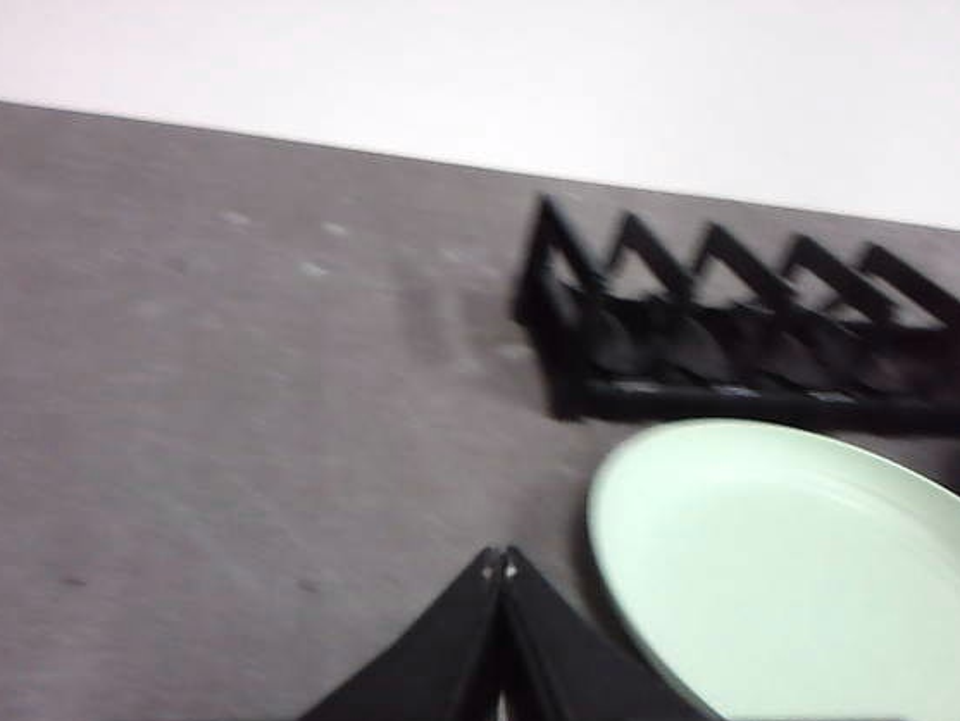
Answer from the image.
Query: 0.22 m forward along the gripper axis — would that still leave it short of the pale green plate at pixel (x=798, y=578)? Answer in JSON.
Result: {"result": false}
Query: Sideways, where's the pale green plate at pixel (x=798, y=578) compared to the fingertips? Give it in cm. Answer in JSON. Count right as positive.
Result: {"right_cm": 12.2}
